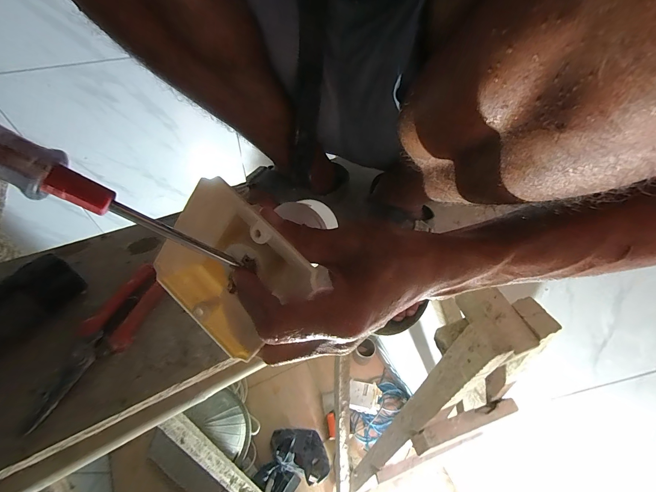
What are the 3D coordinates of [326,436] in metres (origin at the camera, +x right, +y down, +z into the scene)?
(-0.011, 0.979, 1.515)

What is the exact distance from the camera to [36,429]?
0.801ft

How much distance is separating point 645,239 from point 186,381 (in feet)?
1.246

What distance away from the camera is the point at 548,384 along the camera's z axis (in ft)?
2.435

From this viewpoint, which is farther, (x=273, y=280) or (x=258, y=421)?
(x=258, y=421)

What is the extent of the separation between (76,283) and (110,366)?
106 mm

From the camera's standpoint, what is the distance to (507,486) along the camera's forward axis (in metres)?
1.060

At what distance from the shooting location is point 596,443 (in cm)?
75.2

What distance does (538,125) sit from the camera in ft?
0.391

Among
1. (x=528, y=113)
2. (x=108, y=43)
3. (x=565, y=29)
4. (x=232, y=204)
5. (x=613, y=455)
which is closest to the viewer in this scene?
(x=565, y=29)

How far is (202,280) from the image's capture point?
0.195 m

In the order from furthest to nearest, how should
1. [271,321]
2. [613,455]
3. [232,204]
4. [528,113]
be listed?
[613,455], [232,204], [271,321], [528,113]

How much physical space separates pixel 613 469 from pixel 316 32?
110.4 centimetres

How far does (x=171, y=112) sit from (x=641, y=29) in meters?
0.926

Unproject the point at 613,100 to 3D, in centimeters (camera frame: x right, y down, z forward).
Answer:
(8.0, -4.1, 8.6)

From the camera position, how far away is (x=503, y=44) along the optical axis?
11.3 centimetres

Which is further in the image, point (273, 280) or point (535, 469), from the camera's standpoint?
point (535, 469)

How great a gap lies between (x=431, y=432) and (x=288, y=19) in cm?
71.5

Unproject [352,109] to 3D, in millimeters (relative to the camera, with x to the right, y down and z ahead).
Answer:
(24, -139, 303)

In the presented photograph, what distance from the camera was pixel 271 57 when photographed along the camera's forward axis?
0.261 m

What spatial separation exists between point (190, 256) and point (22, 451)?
23.4 centimetres

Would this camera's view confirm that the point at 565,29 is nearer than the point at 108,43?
Yes

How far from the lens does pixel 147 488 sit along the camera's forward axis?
139.5 centimetres
